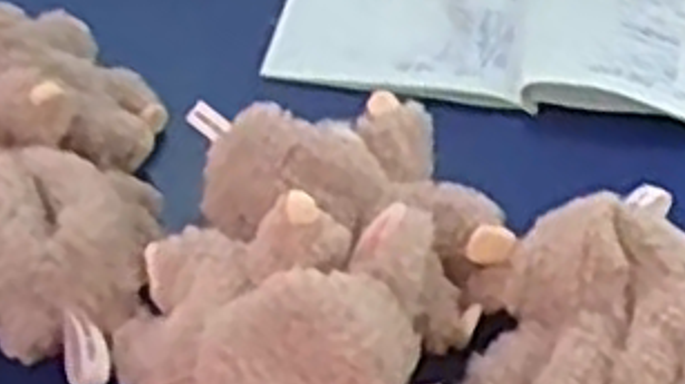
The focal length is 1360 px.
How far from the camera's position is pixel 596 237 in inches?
20.23

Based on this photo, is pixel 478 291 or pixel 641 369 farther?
pixel 478 291

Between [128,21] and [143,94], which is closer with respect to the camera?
[143,94]

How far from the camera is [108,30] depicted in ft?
4.034

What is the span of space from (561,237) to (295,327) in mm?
122

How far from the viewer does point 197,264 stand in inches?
20.07

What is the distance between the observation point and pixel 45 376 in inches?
20.72

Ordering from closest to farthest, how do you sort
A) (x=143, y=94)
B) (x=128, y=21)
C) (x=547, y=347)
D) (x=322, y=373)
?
(x=322, y=373), (x=547, y=347), (x=143, y=94), (x=128, y=21)

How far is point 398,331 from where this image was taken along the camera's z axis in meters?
0.488

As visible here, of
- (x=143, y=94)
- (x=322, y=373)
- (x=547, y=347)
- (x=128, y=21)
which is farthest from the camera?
(x=128, y=21)

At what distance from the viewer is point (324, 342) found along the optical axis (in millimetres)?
463

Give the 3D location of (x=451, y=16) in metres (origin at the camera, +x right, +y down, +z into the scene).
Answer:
(0.059, -0.095, 0.735)

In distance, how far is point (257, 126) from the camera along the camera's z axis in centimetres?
54.9

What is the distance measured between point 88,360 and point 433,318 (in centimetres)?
13.8

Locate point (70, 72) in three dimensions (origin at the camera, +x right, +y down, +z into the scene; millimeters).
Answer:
(-121, -53, 617)

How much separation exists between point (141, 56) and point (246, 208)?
731 mm

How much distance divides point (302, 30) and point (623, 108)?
17.5 cm

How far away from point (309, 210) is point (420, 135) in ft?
0.343

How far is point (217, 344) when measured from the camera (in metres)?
0.476

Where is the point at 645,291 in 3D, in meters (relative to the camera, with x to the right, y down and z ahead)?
(0.117, 0.038, 0.516)

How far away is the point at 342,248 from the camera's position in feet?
1.626

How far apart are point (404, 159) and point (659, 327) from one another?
0.136m

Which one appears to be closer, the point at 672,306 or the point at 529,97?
the point at 672,306
